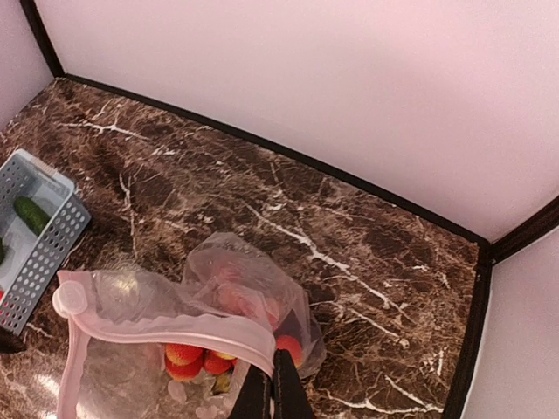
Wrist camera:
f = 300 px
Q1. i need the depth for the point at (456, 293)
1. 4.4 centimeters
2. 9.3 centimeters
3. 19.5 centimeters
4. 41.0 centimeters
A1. 4. 41.0 centimeters

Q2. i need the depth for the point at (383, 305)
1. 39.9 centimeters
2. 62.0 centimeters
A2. 1. 39.9 centimeters

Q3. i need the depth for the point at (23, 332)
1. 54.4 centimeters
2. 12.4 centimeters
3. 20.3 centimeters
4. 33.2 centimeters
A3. 4. 33.2 centimeters

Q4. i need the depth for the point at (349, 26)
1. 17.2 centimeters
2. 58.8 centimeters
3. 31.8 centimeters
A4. 3. 31.8 centimeters

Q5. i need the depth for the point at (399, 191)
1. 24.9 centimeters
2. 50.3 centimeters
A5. 2. 50.3 centimeters

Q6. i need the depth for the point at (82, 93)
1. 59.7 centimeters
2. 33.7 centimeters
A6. 1. 59.7 centimeters

